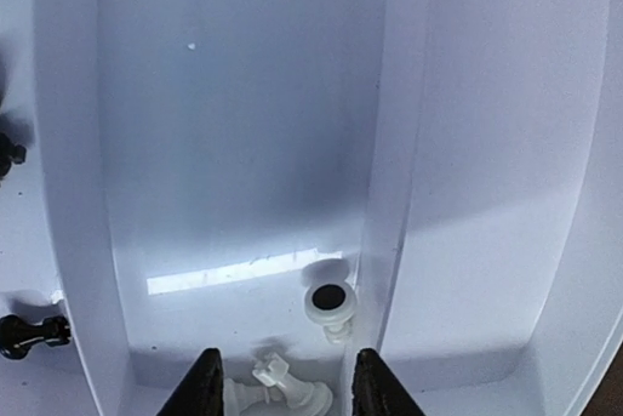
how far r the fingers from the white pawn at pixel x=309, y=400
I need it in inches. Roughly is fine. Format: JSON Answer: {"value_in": 2}
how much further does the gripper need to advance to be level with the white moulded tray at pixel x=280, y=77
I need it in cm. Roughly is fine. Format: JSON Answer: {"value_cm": 4}
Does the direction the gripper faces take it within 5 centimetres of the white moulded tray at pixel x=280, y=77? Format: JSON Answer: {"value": false}
